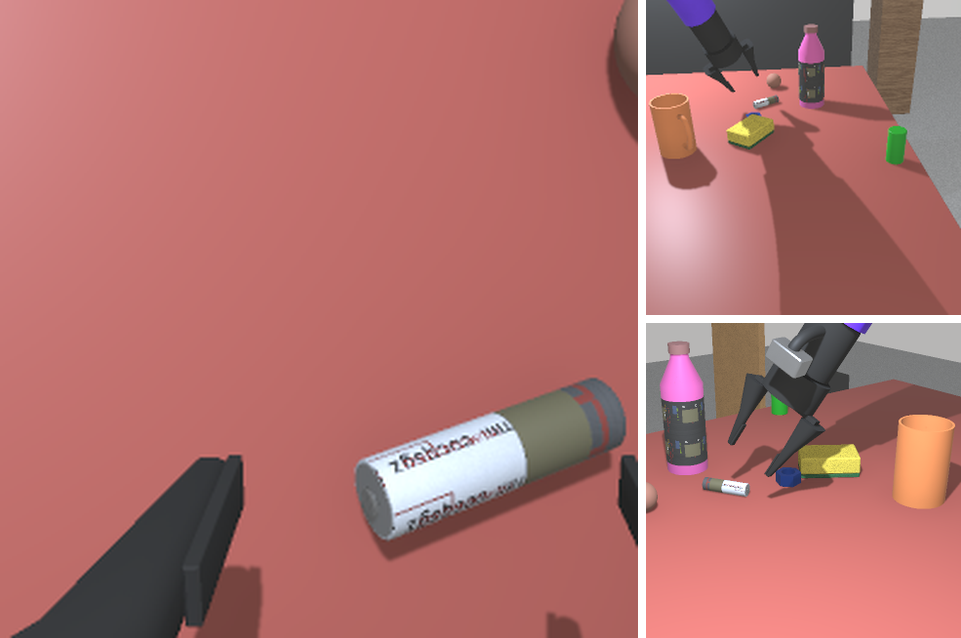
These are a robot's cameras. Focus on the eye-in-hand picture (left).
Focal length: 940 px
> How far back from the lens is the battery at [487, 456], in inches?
~8.1 inches
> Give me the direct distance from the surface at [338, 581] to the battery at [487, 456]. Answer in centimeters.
~4.4 centimeters
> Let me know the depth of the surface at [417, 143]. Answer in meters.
~0.221 meters
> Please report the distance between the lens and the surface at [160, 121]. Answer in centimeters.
~19.9 centimeters
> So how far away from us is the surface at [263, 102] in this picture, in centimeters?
~20.7 centimeters
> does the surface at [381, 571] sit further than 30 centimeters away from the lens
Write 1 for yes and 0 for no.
0
